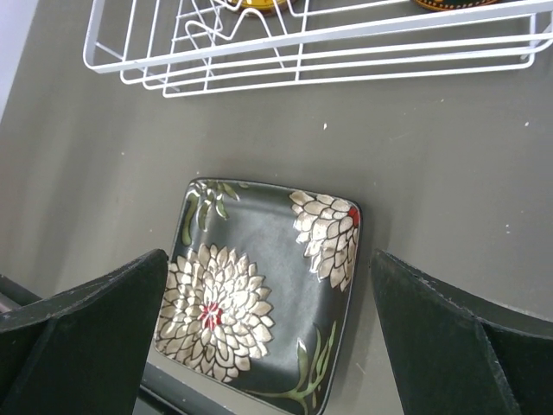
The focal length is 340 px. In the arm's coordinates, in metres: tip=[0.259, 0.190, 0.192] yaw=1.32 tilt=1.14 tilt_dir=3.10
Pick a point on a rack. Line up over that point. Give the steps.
Rack: pixel (381, 43)
Where the gripper would land: (345, 271)
Offset right in the picture ≈ 0.044 m
Offset up in the picture ≈ 0.216 m
Picture right, in the arm's axes = (cos(yaw), sin(yaw)) = (cos(1.32), sin(1.32)) = (0.248, 0.969)
Picture up, in the arm's axes = (-sin(yaw), cos(yaw)) = (-0.969, 0.248)
Move = offset right × picture right + offset up × picture up = 0.044 × (0.248, 0.969) + 0.216 × (-0.969, 0.248) = (-0.198, 0.096) m
New position = tip + move = (0.259, 0.190) + (-0.198, 0.096) = (0.061, 0.286) m
Distance to move = √((-0.198)² + 0.096²) = 0.220 m
Lined up already (within 0.02 m)? 0.220 ≥ 0.02, so no
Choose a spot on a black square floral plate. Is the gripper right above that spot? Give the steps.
Black square floral plate: pixel (254, 311)
Where the gripper would land: (345, 271)
Offset right in the picture ≈ -0.094 m
Offset up in the picture ≈ -0.039 m
Picture right, in the arm's axes = (cos(yaw), sin(yaw)) = (cos(1.32), sin(1.32)) = (0.248, 0.969)
Picture up, in the arm's axes = (-sin(yaw), cos(yaw)) = (-0.969, 0.248)
Move = offset right × picture right + offset up × picture up = -0.094 × (0.248, 0.969) + (-0.039) × (-0.969, 0.248) = (0.014, -0.101) m
New position = tip + move = (0.259, 0.190) + (0.014, -0.101) = (0.273, 0.089) m
Distance to move = √(0.014² + (-0.101)²) = 0.102 m
Lined up (within 0.02 m)? 0.102 ≥ 0.02, so no
